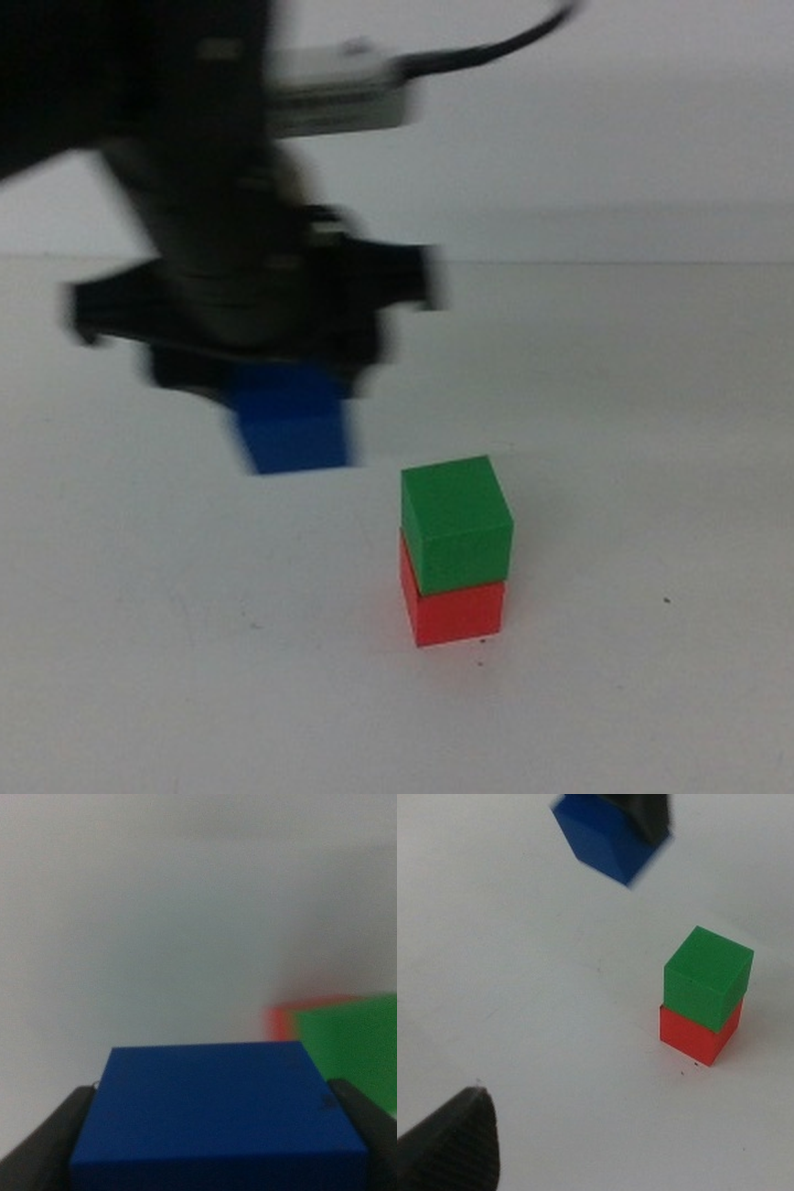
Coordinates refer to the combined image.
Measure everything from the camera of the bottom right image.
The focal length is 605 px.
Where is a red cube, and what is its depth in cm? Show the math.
Location: (695, 1030)
Edge pixels: (660, 1037), (734, 1032)
Span in pixels = √((734 - 660)² + (1037 - 1032)²) = 74 px
Real span ≈ 6.2 cm
Depth = focal length × real span / span in pixels = 605 × 6.2 / 74 = 50.7 cm
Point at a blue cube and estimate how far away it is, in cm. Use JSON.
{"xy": [609, 830], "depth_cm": 35.8}
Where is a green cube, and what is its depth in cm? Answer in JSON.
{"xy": [708, 973], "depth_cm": 43.8}
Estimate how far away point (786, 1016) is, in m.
0.54
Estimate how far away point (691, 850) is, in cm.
68.5
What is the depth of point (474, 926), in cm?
59.8
